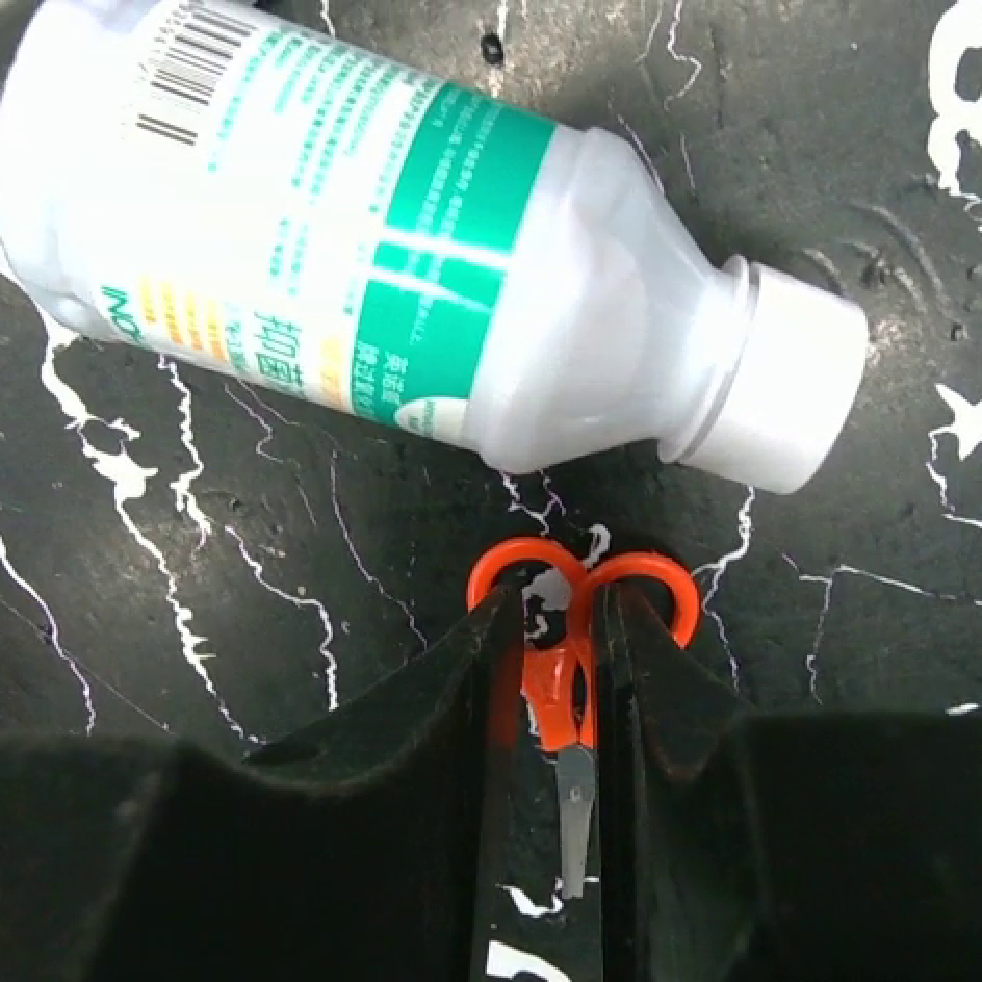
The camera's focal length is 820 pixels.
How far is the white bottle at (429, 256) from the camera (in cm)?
9.0
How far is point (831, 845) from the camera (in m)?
0.03
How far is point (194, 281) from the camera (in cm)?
8.9
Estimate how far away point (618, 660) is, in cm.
10.3
